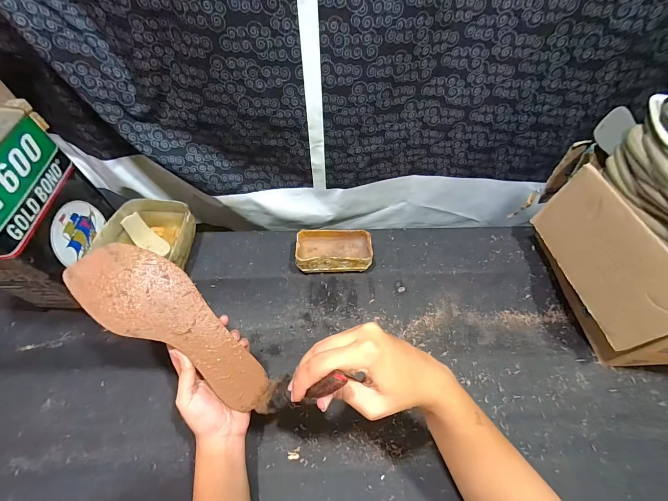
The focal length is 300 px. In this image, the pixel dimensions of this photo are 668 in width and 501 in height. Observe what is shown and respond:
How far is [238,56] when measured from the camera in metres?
0.46

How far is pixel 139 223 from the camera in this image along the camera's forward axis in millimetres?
524

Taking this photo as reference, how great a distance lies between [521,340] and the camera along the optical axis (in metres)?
0.47

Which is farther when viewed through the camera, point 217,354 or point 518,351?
point 518,351

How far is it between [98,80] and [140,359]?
18.16 inches

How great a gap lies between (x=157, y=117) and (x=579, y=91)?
77.3 cm

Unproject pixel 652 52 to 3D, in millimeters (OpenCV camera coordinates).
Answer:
(521, -325, 488)

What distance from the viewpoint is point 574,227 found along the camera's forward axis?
0.43 metres

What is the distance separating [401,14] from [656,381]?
63.0cm

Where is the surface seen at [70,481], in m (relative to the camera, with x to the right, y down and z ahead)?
(-0.310, 0.272, 0.351)

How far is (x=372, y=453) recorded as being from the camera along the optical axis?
370mm

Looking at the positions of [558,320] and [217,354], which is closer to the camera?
[217,354]

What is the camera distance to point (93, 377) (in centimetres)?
41.2

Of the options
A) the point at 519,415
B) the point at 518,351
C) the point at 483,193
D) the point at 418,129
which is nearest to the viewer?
the point at 519,415

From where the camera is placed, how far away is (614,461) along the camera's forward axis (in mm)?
362

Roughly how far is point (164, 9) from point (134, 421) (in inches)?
22.21

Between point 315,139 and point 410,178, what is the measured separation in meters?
0.26

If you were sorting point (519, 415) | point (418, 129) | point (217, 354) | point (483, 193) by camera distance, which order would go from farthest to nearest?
point (483, 193) → point (418, 129) → point (519, 415) → point (217, 354)

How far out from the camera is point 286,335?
48.1 cm

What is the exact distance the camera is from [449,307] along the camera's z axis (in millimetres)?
511

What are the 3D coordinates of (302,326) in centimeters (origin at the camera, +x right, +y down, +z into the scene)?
(-5.2, 12.5, 49.1)

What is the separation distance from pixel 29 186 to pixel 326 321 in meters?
0.43

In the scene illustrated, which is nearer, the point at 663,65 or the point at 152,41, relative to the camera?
the point at 152,41
